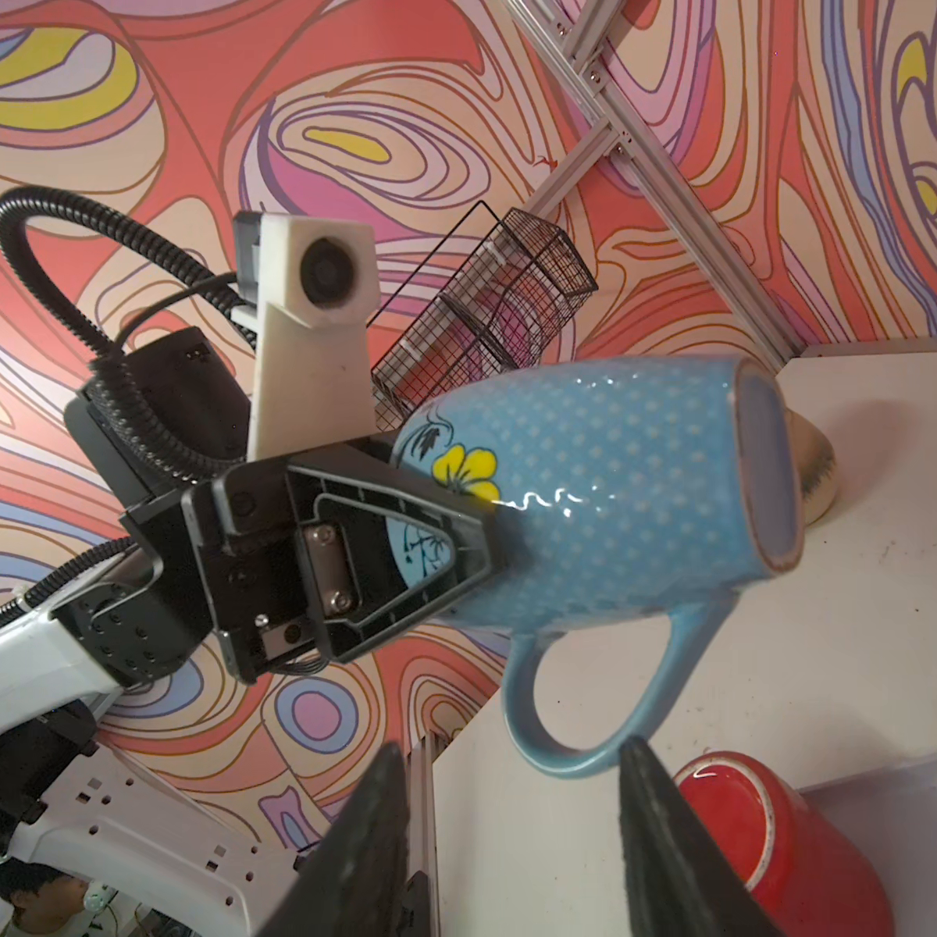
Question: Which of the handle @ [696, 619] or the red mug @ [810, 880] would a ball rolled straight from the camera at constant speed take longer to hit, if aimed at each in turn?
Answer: the red mug

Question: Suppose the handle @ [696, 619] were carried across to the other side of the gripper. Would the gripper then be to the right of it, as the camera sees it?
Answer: yes

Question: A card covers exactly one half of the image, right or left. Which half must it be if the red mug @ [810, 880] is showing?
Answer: left

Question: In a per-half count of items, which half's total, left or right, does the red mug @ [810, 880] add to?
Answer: right

